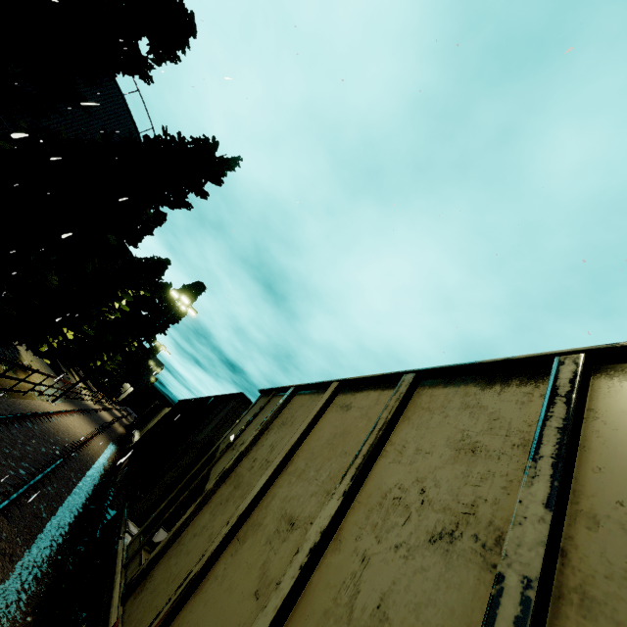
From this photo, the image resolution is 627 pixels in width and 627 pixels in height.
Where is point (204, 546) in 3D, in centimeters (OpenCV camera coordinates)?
(-101, 216, 290)

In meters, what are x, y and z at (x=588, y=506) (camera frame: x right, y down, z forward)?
(1.03, 0.72, 1.17)

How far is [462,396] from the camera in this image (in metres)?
2.10

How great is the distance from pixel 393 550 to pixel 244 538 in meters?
1.52

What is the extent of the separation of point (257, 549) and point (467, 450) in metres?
1.72

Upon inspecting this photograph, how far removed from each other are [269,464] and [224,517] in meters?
0.62

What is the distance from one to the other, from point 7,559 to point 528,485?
7.87 meters

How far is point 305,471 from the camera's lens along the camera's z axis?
2717 millimetres

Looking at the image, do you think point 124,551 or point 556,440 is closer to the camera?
point 556,440

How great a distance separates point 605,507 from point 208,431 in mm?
6464

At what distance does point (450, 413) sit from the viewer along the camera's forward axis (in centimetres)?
206

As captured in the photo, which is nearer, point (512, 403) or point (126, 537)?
point (512, 403)

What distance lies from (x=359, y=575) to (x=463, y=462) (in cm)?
79

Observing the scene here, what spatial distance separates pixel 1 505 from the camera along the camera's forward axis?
565 centimetres

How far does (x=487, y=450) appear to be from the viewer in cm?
166

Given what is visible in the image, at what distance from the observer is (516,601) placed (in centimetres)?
104

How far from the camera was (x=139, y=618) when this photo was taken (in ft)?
8.83

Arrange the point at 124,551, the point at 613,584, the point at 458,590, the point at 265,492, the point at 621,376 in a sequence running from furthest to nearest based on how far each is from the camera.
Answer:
the point at 124,551 → the point at 265,492 → the point at 621,376 → the point at 458,590 → the point at 613,584

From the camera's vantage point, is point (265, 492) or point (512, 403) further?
point (265, 492)

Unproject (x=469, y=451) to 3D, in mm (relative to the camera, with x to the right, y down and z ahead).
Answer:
(861, 758, 1727)

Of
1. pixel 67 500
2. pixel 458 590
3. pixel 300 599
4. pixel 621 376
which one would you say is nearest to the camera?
pixel 458 590

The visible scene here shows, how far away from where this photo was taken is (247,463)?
3729mm

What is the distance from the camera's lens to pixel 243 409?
6.86 metres
